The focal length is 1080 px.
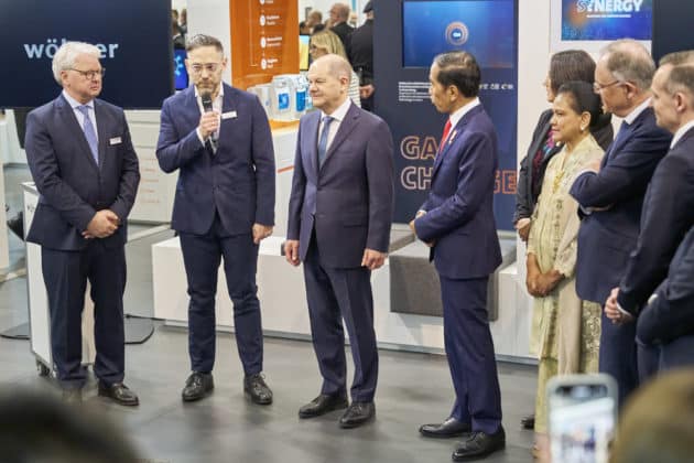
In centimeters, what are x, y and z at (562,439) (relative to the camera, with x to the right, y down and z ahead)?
(22, 21, 110)

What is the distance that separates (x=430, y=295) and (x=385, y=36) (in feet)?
5.98

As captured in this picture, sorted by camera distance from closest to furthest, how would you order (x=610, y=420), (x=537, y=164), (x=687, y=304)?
1. (x=610, y=420)
2. (x=687, y=304)
3. (x=537, y=164)

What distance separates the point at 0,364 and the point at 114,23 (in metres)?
1.95

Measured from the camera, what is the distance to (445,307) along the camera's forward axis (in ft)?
14.3

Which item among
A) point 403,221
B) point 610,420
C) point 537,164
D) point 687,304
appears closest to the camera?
point 610,420

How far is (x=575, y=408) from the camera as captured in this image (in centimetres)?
113

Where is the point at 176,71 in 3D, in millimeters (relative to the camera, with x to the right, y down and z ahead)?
(-1389, -1308, 8828)

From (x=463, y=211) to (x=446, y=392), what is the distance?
1343 mm

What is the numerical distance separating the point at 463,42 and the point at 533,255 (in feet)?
9.00

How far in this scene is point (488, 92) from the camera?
6.46 meters

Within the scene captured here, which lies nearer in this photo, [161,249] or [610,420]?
[610,420]

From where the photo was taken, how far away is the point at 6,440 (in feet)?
2.51

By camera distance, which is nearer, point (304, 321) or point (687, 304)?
point (687, 304)

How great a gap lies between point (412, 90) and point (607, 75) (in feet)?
10.1

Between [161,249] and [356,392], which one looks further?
[161,249]

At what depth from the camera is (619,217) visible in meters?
3.65

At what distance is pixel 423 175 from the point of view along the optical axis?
671 cm

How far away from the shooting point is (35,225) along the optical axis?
16.3ft

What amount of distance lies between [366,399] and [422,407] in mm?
328

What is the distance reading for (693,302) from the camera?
3.09 m

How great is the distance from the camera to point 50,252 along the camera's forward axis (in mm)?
4945

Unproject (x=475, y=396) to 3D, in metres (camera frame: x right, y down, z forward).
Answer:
(0.51, 0.66, 4.34)
